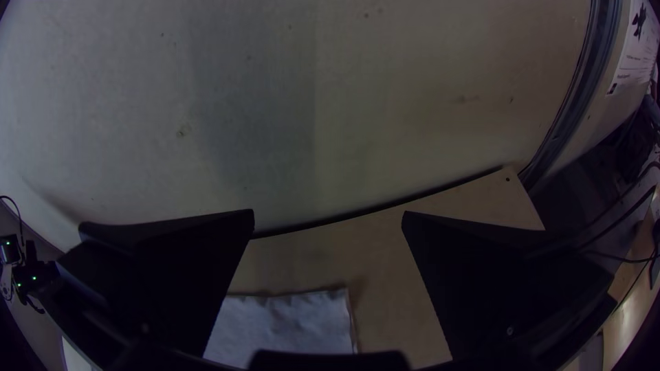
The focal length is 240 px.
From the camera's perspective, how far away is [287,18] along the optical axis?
0.410ft

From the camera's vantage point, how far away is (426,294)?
0.216 m

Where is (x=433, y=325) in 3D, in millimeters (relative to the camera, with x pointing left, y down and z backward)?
(-115, 185, -192)

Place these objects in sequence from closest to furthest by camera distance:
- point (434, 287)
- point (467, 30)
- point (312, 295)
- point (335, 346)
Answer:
point (434, 287), point (467, 30), point (335, 346), point (312, 295)

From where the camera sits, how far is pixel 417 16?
0.132 metres

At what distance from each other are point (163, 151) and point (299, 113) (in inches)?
5.36

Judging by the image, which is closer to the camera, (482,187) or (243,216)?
(243,216)

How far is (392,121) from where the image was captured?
8.02 inches

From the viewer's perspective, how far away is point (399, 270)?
242 millimetres

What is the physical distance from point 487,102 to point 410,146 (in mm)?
99

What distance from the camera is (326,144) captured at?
0.213 meters

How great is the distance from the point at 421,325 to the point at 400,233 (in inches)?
4.67

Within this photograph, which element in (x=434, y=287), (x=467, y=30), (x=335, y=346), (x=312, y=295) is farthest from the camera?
(x=312, y=295)

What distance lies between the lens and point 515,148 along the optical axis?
0.911ft

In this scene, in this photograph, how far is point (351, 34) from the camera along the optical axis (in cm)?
13.9

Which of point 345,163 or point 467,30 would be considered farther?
point 345,163

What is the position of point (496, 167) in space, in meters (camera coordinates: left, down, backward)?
(-0.262, 0.018, -0.303)

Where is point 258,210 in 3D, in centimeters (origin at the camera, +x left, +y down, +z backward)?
(8.8, 6.7, -28.0)

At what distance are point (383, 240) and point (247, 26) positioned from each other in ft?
0.854

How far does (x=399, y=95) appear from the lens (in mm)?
183

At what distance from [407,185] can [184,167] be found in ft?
0.850

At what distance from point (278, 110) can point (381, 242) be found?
0.195 meters

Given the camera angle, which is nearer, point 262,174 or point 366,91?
point 366,91
